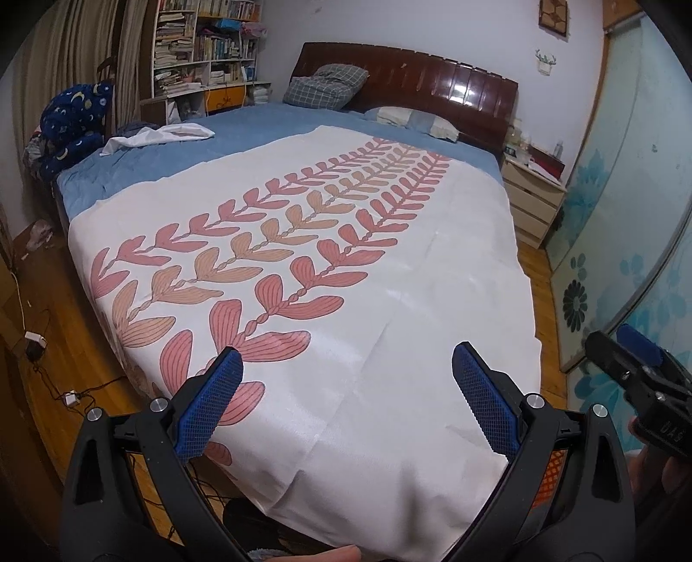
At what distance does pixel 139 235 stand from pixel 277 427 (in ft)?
1.261

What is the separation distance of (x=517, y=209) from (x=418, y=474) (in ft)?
6.072

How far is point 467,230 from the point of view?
519mm

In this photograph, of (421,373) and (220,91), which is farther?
(220,91)

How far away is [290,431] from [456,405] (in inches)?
5.90

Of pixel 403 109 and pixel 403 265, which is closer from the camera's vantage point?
pixel 403 265

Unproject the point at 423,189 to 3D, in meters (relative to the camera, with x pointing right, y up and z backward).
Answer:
(0.214, 0.245, -0.687)

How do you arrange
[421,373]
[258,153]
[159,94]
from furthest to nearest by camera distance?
1. [159,94]
2. [258,153]
3. [421,373]

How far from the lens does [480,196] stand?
2.324ft

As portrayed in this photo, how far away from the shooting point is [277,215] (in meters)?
0.479

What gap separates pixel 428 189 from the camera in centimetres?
69.4

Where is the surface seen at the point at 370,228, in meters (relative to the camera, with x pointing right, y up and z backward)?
(0.044, 0.092, -0.489)

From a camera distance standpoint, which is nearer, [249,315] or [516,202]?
[249,315]

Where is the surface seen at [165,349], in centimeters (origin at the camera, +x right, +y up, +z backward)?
(-16.5, -6.5, -19.7)

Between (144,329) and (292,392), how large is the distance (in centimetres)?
16.4

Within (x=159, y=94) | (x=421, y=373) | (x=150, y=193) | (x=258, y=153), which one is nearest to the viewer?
(x=421, y=373)

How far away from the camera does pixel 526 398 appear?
66 mm

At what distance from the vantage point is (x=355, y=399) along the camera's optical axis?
202 mm

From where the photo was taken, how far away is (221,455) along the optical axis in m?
0.160

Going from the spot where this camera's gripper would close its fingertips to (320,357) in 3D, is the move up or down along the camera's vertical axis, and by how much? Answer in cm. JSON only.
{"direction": "down", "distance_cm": 3.5}

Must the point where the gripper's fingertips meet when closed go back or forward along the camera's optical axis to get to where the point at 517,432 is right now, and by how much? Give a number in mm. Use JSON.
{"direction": "back", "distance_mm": 73}

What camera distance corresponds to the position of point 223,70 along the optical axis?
1722 mm

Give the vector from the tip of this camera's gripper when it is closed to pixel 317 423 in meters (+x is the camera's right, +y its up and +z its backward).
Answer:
(-0.021, -0.075, -0.049)

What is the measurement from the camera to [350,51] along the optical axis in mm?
1590

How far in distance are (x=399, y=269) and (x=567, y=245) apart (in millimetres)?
1620

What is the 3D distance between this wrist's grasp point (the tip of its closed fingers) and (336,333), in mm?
125

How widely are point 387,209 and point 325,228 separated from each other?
0.568ft
